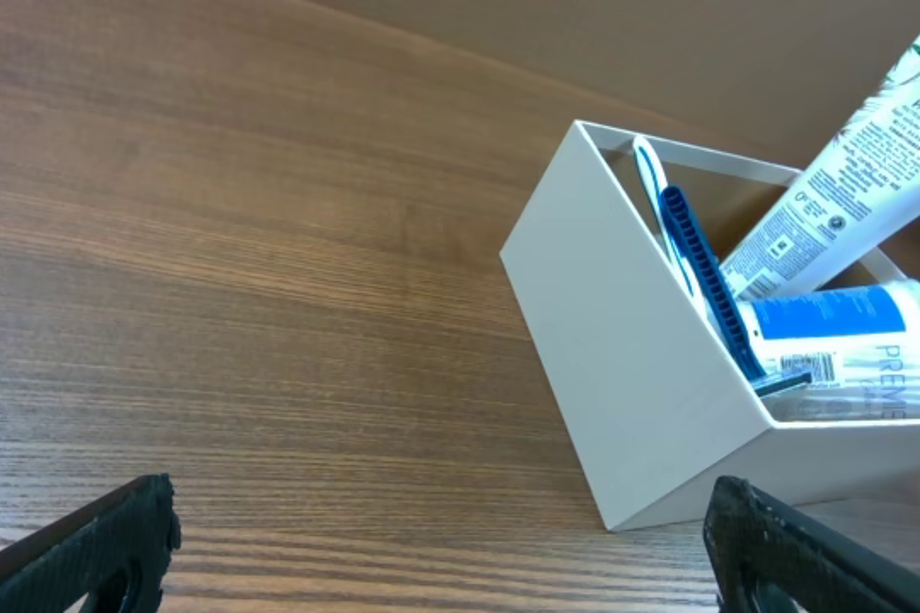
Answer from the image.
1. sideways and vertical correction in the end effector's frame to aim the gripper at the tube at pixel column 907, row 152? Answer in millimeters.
230 mm to the right; 22 mm up
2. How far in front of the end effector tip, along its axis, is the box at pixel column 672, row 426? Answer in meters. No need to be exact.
0.11 m
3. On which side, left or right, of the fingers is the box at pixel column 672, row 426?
Right
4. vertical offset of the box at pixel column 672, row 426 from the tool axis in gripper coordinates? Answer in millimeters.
68 mm down
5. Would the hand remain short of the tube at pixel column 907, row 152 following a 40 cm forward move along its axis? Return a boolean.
False
